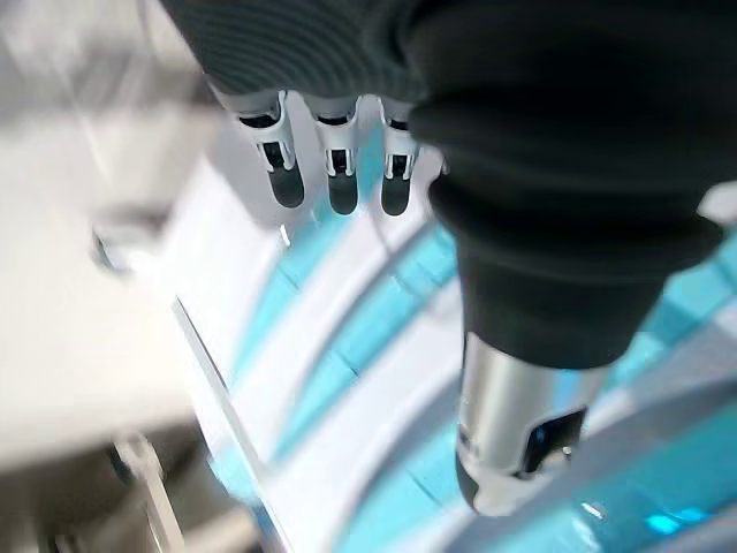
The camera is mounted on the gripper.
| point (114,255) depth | 524 millimetres. |
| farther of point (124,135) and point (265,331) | Point (124,135). |
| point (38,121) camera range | 463 millimetres. |
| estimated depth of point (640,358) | 177 millimetres. |
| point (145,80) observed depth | 498 millimetres. |
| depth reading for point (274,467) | 338 millimetres. |
